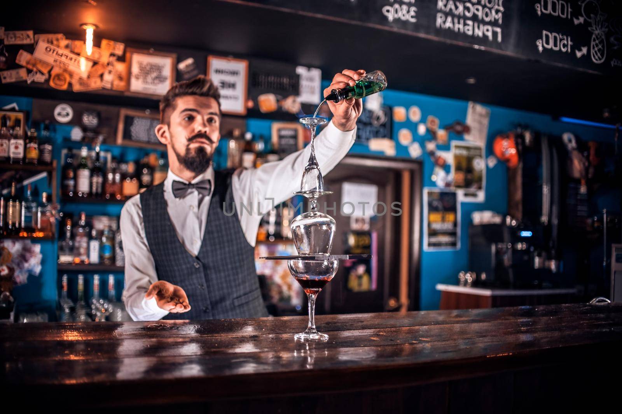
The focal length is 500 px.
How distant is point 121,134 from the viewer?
11.9 ft

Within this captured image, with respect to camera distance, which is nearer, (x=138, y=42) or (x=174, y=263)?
(x=174, y=263)

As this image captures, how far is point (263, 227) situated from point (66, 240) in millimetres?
1404

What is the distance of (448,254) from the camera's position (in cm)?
510

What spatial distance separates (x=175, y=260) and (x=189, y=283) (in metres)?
0.13

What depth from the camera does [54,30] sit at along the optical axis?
329 cm

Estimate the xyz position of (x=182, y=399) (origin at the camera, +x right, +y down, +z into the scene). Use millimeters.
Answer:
(-223, 336, 874)

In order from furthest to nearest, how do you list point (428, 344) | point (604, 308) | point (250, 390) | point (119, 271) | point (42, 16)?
point (119, 271) > point (42, 16) > point (604, 308) > point (428, 344) > point (250, 390)

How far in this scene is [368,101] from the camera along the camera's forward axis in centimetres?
467

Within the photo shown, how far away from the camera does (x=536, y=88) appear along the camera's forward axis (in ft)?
15.1

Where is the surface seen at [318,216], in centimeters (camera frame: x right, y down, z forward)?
(2, 2, 130)

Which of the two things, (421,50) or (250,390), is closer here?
(250,390)

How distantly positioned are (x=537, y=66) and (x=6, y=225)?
158 inches

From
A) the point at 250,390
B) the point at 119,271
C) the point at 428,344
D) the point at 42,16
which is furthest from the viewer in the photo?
the point at 119,271

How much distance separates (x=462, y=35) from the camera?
2801 mm

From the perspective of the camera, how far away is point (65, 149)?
355 centimetres

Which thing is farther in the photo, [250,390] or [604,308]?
[604,308]

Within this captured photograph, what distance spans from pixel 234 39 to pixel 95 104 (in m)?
1.13

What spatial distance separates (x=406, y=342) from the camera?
1.28 meters

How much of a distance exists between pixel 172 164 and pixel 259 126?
1.76 metres

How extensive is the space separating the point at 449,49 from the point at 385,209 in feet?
6.25

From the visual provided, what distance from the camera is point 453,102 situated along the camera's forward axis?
513 cm

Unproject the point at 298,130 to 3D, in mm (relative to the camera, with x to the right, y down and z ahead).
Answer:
(-105, -637, 4152)
